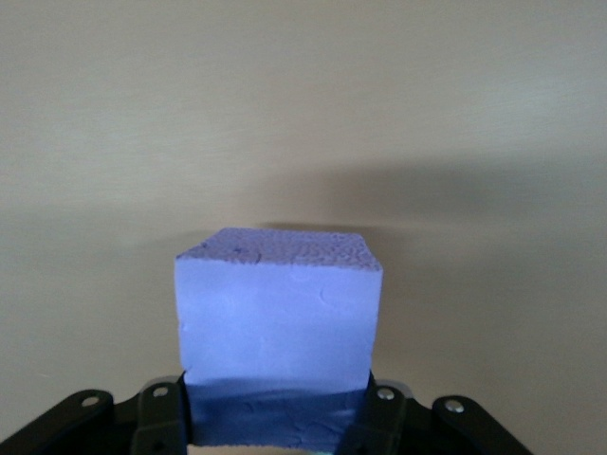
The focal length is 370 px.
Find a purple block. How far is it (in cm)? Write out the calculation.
Position in the image: (279, 305)
Edge pixels: (181, 334), (373, 343)
Apparent size = √((373 − 181)² + (343 − 334)²) = 192 px
Real size ≈ 5.7 cm
Distance = focal length × real size / apparent size = 370 × 5.7 / 192 = 11.0 cm
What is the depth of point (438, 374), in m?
0.21
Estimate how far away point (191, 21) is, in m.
0.18
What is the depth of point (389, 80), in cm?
18.4
